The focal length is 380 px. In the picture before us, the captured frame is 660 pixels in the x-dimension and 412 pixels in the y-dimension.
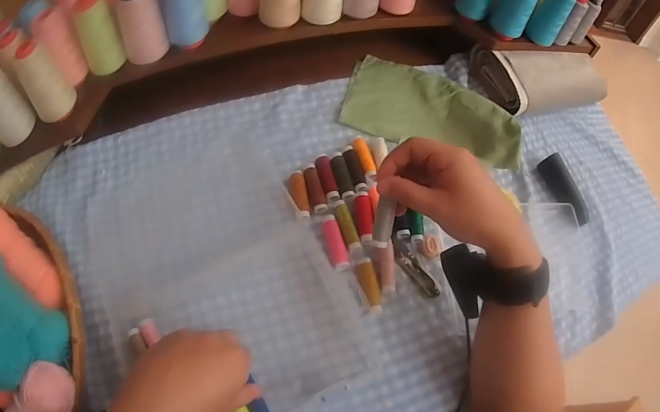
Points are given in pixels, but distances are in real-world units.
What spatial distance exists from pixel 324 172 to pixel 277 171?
5.6 centimetres

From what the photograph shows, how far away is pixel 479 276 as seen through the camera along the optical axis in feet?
1.049

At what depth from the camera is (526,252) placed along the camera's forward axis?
11.25 inches

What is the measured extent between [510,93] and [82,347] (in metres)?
0.636

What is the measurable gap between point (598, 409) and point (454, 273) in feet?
2.472

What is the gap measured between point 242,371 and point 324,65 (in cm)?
44.4

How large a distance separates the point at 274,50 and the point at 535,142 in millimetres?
429

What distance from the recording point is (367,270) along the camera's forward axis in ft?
1.318

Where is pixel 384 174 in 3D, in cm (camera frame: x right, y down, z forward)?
(4.8, -2.8, 33.2)

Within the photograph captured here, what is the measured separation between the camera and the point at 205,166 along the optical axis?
45.1cm

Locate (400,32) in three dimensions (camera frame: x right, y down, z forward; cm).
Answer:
(11.1, -28.6, 56.3)

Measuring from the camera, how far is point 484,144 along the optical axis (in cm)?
46.5

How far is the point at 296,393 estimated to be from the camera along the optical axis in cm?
34.5

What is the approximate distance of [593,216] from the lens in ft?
1.576

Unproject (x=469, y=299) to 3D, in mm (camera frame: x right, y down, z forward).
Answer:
(130, 87, 329)

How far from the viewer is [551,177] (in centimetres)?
49.0

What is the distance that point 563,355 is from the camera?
385 millimetres
